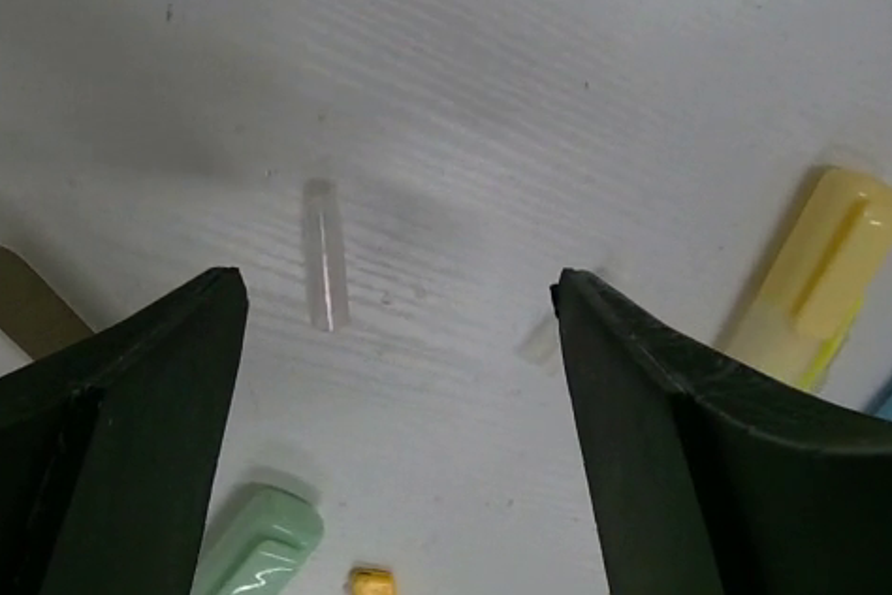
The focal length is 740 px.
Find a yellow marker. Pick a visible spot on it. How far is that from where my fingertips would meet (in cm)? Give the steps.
Where the fingertips would meet: at (399, 282), depth ≈ 14.9 cm
Yellow marker: at (789, 334), depth ≈ 20.4 cm
Ahead = object depth − fingertip depth = 20.4 − 14.9 = 5.5 cm
Right of the fingertips ≈ 10.6 cm
Down from the fingertips ≈ 2.1 cm
Total distance = √(ahead² + right² + down²) = √(5.5² + 10.6² + 2.1²) = 12.1 cm
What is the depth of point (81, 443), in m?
0.080
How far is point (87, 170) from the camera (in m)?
0.164
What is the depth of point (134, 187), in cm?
16.8
